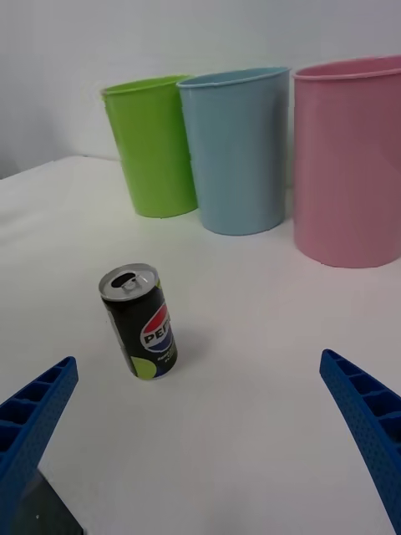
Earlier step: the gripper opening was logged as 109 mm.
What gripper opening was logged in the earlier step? The gripper opening was logged as 109 mm.
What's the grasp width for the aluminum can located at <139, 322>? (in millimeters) My estimate is 50 mm.
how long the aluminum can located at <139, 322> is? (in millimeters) Somewhere around 112 mm.
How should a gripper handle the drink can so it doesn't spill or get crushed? Grip it gently around the middle of its sides and keep it upright, since it may be open.
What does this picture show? A small drink can stands on a white surface between two blue gripper fingers, with a row of colored bins behind it.
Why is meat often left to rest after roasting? Resting lets the juices settle back through the meat, so less is lost when it is cut.
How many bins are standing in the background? There are three bins.
